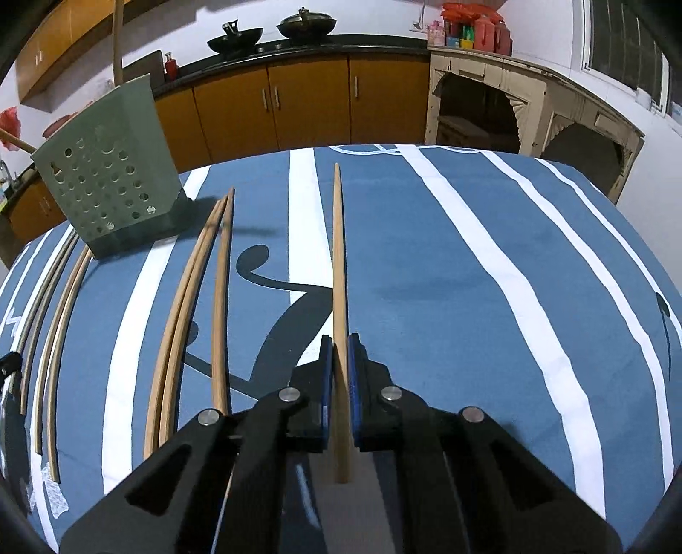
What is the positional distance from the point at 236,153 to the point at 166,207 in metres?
1.23

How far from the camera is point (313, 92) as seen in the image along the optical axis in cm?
101.3

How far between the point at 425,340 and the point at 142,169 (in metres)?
0.23

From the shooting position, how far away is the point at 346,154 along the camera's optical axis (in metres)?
0.28

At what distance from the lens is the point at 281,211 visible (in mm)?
209

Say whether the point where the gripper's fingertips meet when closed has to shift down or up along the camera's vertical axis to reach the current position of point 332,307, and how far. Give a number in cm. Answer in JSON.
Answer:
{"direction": "up", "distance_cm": 1.9}

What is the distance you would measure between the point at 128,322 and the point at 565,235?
0.38 m

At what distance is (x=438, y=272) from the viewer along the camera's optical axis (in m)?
0.16

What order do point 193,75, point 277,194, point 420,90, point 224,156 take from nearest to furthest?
point 277,194, point 193,75, point 420,90, point 224,156

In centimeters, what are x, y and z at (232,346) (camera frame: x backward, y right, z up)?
(-13.1, -5.8, -3.8)

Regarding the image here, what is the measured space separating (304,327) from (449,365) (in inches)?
3.10

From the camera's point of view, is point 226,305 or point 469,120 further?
point 469,120

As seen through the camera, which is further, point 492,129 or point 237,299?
point 492,129

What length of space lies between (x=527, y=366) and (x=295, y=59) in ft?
4.30

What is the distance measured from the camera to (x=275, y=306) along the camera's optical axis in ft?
0.49

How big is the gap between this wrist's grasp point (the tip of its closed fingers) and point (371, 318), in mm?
24

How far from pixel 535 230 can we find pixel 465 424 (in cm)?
21.1

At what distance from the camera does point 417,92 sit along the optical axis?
3.427 ft

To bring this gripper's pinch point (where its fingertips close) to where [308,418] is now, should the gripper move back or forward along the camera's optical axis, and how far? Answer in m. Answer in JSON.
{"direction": "back", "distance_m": 0.058}

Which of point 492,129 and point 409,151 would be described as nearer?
point 409,151

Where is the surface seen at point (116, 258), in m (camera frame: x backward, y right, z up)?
(-0.185, -0.218, 0.018)

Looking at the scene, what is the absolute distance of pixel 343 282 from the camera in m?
0.15

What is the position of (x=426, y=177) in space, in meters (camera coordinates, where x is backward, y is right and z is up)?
(-0.245, 0.087, 0.101)

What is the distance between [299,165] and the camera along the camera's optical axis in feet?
0.87

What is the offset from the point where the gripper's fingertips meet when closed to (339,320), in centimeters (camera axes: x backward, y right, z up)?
(-0.5, -0.1, 1.4)

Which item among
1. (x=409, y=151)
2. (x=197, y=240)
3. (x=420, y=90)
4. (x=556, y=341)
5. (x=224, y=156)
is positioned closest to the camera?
(x=556, y=341)

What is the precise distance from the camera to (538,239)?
0.599 feet
